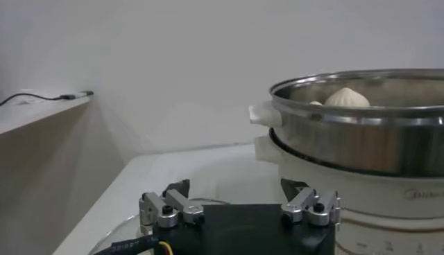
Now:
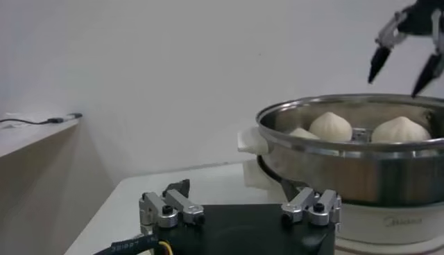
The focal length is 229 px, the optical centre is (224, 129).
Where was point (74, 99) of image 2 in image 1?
[86, 76]
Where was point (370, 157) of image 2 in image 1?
[391, 124]
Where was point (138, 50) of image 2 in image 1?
[149, 26]
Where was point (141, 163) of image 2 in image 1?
[152, 142]
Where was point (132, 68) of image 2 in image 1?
[142, 45]
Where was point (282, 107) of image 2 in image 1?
[297, 83]
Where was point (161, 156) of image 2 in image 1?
[171, 136]
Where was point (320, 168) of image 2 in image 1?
[336, 137]
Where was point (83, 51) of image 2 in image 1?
[94, 27]
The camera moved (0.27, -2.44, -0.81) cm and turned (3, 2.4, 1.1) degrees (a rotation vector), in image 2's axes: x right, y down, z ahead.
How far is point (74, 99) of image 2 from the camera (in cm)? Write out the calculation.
Match in image 1: (86, 76)
Lens distortion: small
Without the rotation = (86, 76) rotated by (-3, -2.4, -1.1) degrees = (73, 90)
Parallax in y = 90 − 99 = -9 px, too small to triangulate
Depth ≈ 66.7 cm
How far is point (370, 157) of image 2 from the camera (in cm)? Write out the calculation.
Match in image 1: (391, 124)
Lens distortion: small
Without the rotation = (391, 124) rotated by (-3, -2.4, -1.1) degrees = (377, 133)
Parallax in y = 133 − 157 = -24 px
Pixels from centre = 133 − 129 = 4 px
Depth = (focal length × move down − pixels from centre × move ahead) ÷ parallax = (229 × (-2.44) − 4 × (-0.81)) ÷ (-24) = (-558.76 − (-3.24)) ÷ (-24) = -555.52 ÷ (-24) = 23.1 cm
